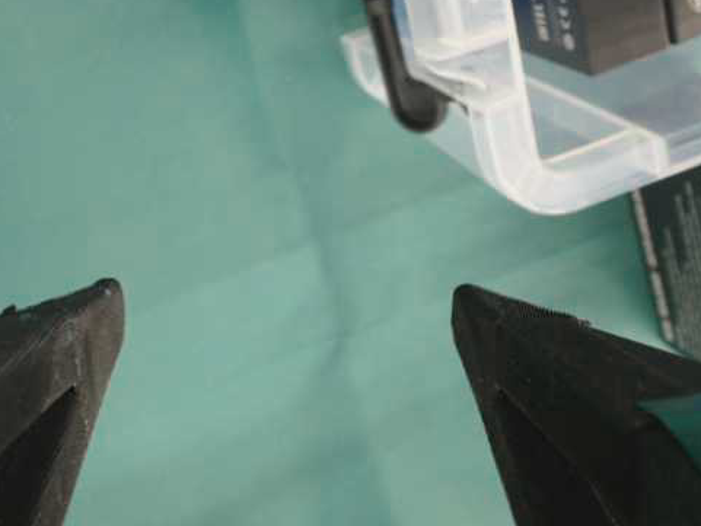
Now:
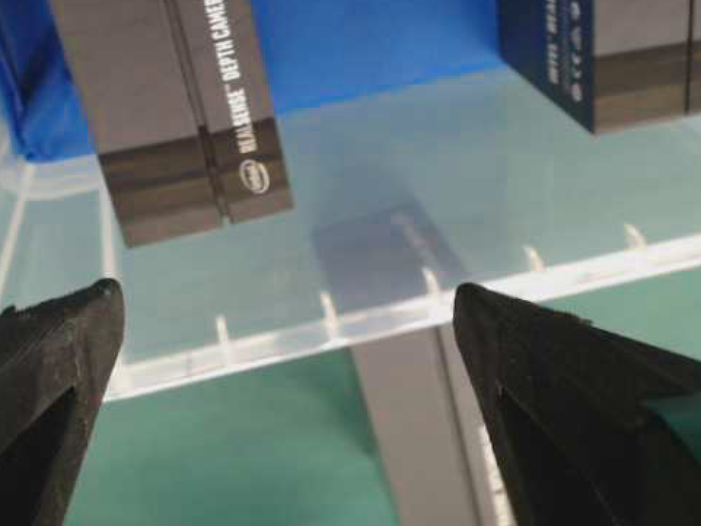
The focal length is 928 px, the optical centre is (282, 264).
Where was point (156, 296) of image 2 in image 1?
[639, 106]
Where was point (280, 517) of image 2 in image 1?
hidden
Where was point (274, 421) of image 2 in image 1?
[578, 311]
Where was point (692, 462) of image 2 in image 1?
on the gripper
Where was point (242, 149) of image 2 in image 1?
out of view
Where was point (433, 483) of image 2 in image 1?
out of view
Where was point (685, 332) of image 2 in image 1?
out of view
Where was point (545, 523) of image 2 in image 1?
on the gripper
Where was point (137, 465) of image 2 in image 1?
[459, 369]
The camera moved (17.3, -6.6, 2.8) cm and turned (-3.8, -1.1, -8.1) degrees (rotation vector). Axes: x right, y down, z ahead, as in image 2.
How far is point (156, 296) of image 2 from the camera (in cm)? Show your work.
In image 1: (639, 106)
Lens distortion: small
Without the rotation = (639, 106) rotated by (3.8, 1.1, 8.1) degrees = (687, 95)
Disparity in x = 687 - 156 = 531 px
Pixels from centre = 687 - 282 = 405 px
Depth = (focal length * move right - pixels from centre * move ahead) / disparity = (928 * 17.3 - 405 * 2.8) / 531 = (16054.4 - 1134) / 531 = 14920.4 / 531 = 28.1 cm
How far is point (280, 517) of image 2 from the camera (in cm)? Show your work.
In image 1: hidden, so can't triangulate
Estimated depth ~ 50.9 cm
